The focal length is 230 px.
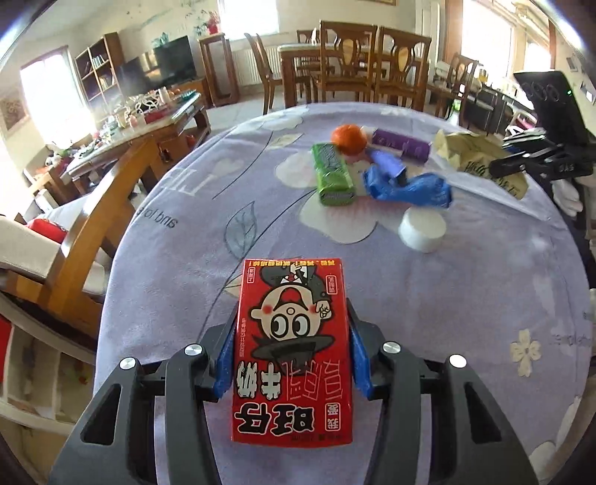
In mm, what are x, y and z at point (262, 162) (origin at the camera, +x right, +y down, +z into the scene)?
(-32, -93, 232)

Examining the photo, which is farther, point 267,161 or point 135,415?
point 267,161

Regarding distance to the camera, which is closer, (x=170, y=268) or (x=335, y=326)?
(x=335, y=326)

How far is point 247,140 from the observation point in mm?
273

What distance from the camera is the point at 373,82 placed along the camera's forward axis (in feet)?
4.57

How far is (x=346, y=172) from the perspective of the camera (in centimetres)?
17.9

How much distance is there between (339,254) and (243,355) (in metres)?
0.10

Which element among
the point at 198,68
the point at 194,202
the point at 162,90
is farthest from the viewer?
the point at 198,68

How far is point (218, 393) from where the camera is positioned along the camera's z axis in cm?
6.5

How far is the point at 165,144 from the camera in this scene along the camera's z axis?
54.32 inches

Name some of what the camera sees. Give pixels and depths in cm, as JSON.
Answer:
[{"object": "red carton", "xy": [292, 351], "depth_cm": 8.6}]

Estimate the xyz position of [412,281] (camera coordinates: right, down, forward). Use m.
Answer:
(0.081, 0.022, 0.141)

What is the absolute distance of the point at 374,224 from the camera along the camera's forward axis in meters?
0.17

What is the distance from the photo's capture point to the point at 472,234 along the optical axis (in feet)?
0.52

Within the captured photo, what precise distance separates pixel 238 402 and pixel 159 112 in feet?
6.32

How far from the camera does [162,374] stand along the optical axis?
6.4 centimetres

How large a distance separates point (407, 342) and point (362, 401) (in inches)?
1.76

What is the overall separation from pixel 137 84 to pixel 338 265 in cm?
397.3
